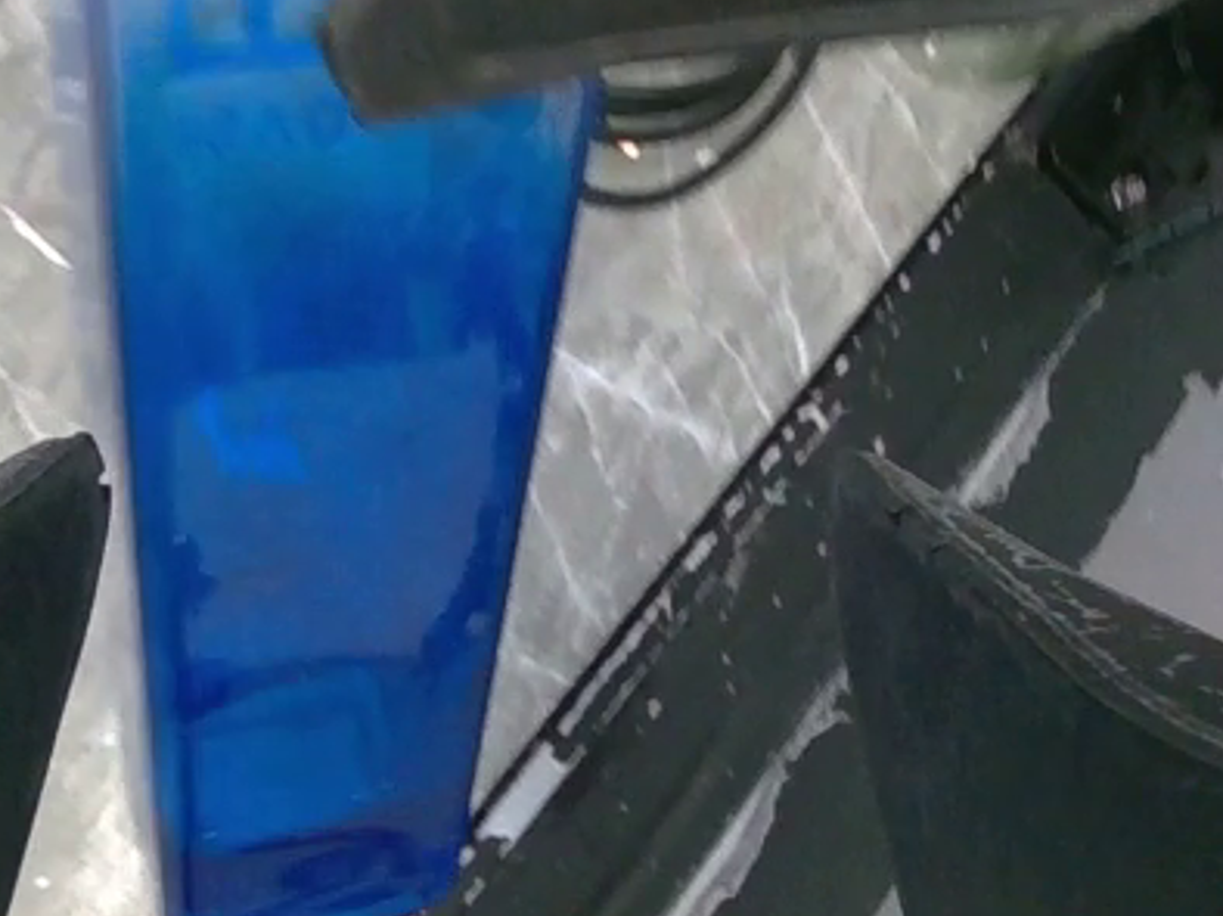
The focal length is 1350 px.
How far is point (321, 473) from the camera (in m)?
0.187
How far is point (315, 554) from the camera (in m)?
0.196
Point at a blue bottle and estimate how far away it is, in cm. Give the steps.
Location: (333, 249)
Edges: (111, 271), (573, 214)
Size in pixels = √((573 - 111)² + (271 - 214)²) = 466 px
True size ≈ 5.9 cm
Distance from the camera = focal length × true size / size in pixels = 1350 × 5.9 / 466 = 17.1 cm
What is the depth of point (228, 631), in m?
0.201
